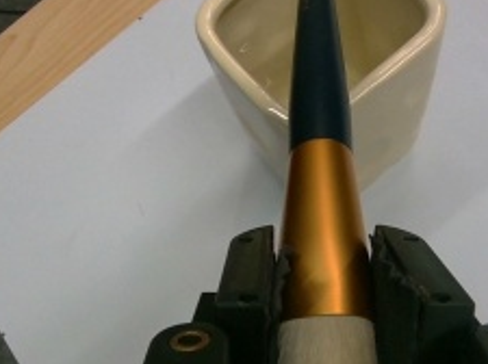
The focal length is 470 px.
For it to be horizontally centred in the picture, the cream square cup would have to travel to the left.
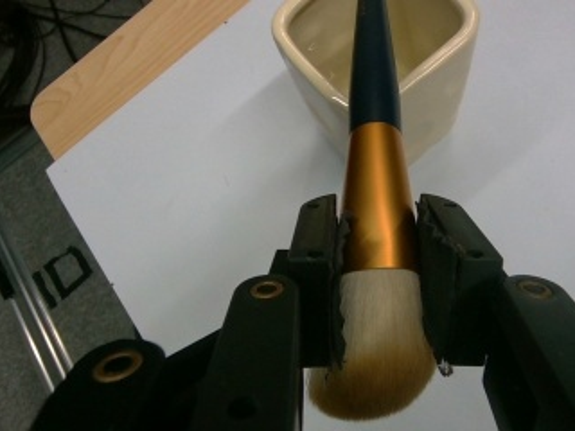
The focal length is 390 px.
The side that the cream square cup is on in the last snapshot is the right.
